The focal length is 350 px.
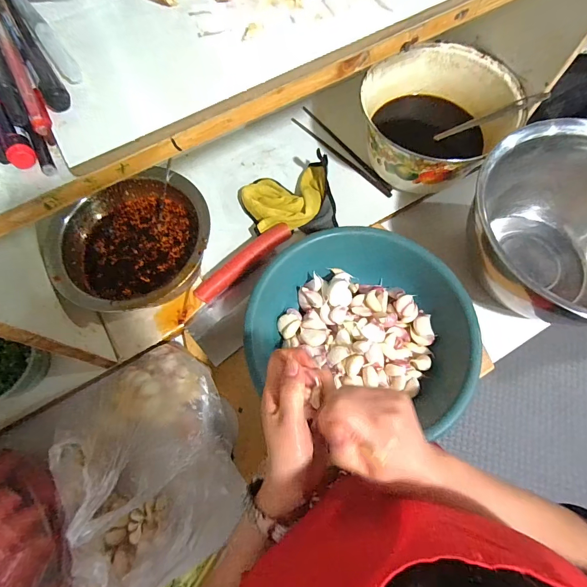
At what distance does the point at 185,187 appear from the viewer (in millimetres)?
480

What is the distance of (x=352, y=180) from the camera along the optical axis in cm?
61.9

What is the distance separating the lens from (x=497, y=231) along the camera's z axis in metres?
0.592

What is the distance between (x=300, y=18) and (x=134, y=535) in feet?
1.832

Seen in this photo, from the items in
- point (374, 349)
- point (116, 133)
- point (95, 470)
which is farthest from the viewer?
point (374, 349)

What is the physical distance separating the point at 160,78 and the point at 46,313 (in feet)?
0.985

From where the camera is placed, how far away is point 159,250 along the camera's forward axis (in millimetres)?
501

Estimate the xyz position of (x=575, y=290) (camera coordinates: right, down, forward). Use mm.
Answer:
(440, -5, 555)

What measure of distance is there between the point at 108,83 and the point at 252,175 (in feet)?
1.285

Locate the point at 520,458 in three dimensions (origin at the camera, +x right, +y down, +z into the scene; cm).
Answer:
(82.9, 60.2, 131.1)

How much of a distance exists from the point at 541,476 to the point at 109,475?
4.938 ft

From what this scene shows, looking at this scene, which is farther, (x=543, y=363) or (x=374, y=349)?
(x=543, y=363)

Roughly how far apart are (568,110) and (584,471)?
1.333 metres

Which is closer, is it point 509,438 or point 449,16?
point 449,16

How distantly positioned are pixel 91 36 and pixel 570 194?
0.614 metres

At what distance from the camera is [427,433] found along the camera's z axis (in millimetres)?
394

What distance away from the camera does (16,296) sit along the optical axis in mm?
355

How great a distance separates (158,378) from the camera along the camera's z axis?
45.4 cm

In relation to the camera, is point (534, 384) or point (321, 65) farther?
point (534, 384)

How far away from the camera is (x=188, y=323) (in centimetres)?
52.8

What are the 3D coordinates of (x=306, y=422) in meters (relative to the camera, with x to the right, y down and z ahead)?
(0.011, 0.112, 0.308)

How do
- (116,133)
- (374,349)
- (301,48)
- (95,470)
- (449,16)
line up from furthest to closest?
1. (374,349)
2. (95,470)
3. (449,16)
4. (301,48)
5. (116,133)

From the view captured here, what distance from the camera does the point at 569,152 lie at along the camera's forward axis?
0.461 m
